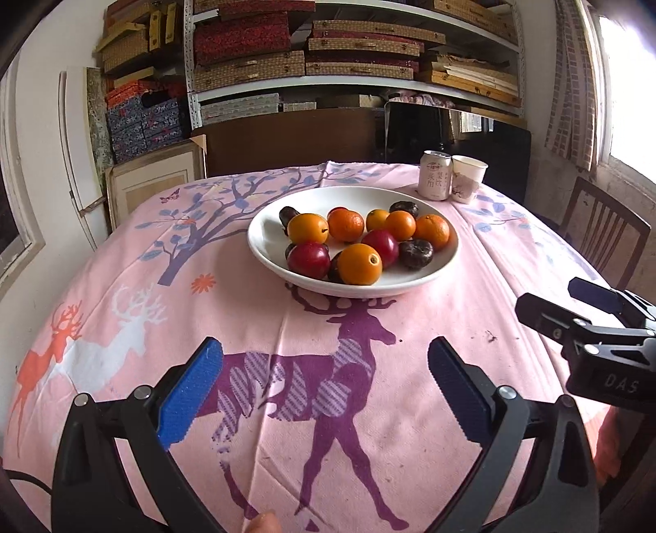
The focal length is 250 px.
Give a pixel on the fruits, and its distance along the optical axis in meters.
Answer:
[359, 263], 0.195 meters

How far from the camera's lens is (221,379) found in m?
0.173

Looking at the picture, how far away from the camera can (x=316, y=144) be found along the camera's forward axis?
1071mm

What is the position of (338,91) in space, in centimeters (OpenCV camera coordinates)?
(7.7, -95.0, 110.0)

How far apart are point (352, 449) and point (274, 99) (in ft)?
4.248

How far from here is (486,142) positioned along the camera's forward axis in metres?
1.004

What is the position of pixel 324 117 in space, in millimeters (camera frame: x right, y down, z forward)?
(-2, -706, 1013)

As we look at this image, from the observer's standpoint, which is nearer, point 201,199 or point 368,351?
point 368,351

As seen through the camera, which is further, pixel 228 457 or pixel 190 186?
pixel 190 186

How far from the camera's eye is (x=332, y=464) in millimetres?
122

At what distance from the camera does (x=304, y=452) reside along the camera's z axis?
0.130 meters

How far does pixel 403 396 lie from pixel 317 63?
1.259 meters

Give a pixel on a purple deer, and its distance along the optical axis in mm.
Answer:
(328, 369), 182 mm

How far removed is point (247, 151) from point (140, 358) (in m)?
1.106

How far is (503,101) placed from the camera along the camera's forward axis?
90.7cm

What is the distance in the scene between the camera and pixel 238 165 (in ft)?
3.550

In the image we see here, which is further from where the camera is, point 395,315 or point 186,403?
point 395,315

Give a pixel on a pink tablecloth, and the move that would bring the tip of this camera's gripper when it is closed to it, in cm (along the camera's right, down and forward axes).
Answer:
(410, 328), offset (7.6, 1.7, 7.8)

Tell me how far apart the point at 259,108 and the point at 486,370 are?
1278 millimetres

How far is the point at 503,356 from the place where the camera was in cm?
17.1
